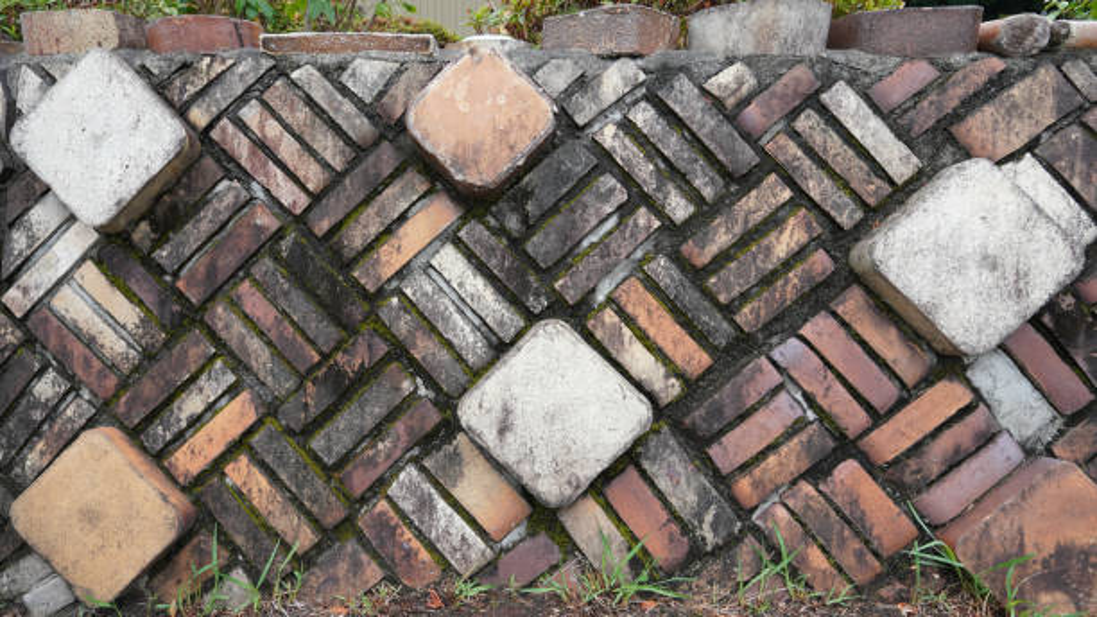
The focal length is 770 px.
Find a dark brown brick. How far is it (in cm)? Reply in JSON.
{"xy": [1017, 115], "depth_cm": 134.5}
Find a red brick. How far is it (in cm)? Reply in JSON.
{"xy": [915, 420], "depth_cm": 132.7}
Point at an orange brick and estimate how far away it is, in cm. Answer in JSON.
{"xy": [662, 327], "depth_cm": 134.6}
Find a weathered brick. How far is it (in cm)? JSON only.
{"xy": [101, 513], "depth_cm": 133.3}
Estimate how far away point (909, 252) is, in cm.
126.7
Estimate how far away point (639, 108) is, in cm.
137.1
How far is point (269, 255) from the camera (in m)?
1.39
